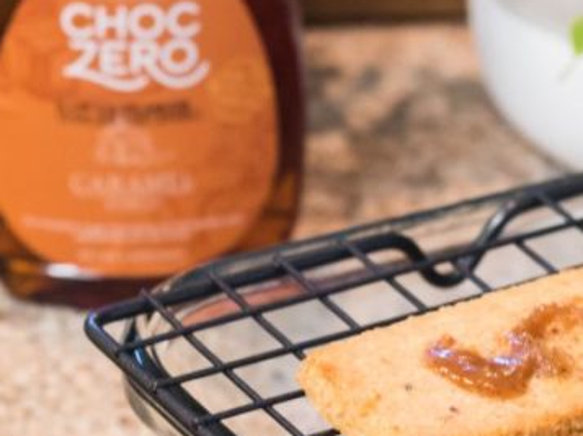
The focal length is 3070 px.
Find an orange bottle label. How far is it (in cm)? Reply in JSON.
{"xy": [129, 106], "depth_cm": 63.8}
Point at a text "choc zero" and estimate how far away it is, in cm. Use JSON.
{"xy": [134, 44], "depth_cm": 63.2}
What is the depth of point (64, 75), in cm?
63.8
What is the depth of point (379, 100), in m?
0.759
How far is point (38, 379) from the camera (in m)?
0.647
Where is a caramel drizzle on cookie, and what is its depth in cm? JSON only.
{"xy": [539, 350], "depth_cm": 52.2}
